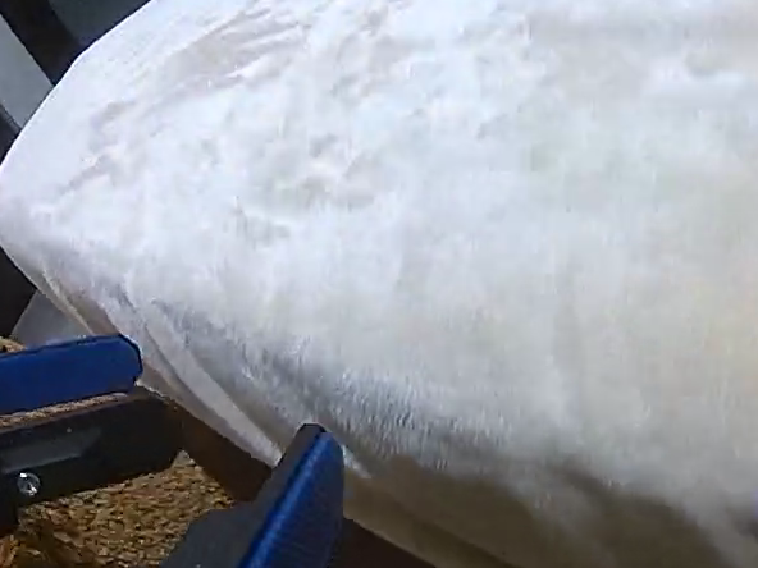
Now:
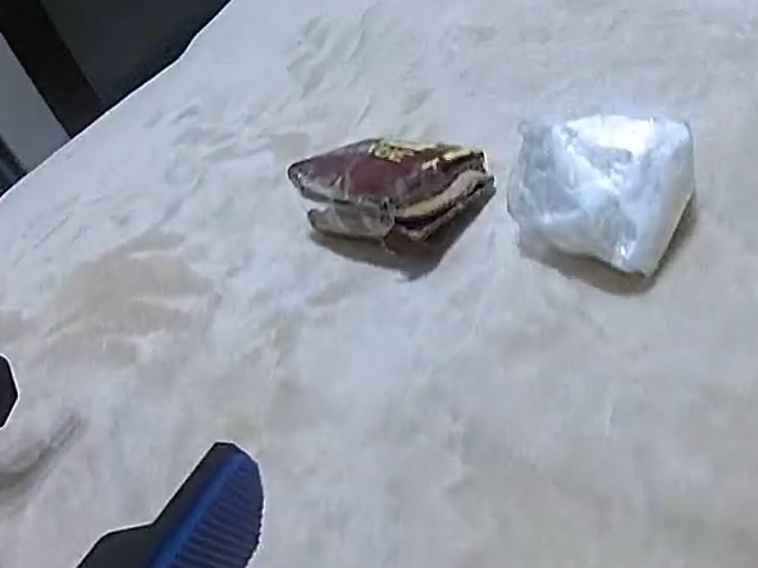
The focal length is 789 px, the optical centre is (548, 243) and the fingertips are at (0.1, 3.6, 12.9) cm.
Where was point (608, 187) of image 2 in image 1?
out of view
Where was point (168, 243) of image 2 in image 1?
[255, 16]
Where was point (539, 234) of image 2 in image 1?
out of view
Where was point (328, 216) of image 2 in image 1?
out of view
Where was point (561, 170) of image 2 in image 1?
out of view
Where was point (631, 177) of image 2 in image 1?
out of view
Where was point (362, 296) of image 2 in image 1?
out of view
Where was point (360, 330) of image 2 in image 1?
[435, 0]
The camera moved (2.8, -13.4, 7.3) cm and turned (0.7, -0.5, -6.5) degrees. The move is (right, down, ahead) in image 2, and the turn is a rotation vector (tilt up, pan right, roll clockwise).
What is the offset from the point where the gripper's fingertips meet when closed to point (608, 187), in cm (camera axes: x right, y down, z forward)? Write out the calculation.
Same point in image 1: out of view, so can't triangulate
Depth by eye ≈ 22.8 cm
Right of the camera = (x − centre x) × depth ÷ focal length = (608 − 548) × 22.8 ÷ 789 = 1.7 cm
Down from the camera = (y − centre y) × depth ÷ focal length = (187 − 243) × 22.8 ÷ 789 = -1.6 cm
Offset = (right, down, depth) − fingertips = (1.7, -1.6, 22.8) − (0.1, 3.6, 12.9) = (1.6, -5.2, 9.9) cm
Between the fingers? no
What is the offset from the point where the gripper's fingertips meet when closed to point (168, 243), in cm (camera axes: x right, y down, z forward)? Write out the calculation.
Same point in image 1: (255, 16)
Lens distortion: too large to triangulate
Depth by eye ≈ 31.8 cm
Right of the camera ≈ -16.7 cm
Down from the camera ≈ 0.0 cm
Offset = (right, down, depth) − fingertips = (-16.7, 0.0, 31.8) − (0.1, 3.6, 12.9) = (-16.8, -3.6, 18.9) cm
Between the fingers? no
